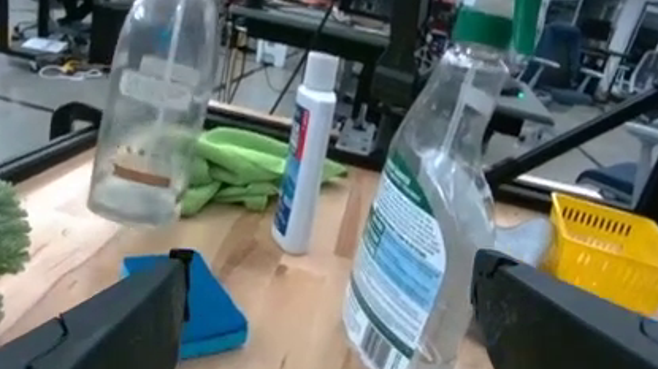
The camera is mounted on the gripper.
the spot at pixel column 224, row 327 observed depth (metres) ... 0.33
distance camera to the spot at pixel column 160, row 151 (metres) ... 0.37
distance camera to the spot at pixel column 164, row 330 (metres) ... 0.09
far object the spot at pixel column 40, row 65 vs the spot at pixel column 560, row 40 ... spot at pixel column 560, row 40
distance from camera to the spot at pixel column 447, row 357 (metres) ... 0.32
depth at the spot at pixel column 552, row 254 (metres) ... 0.55
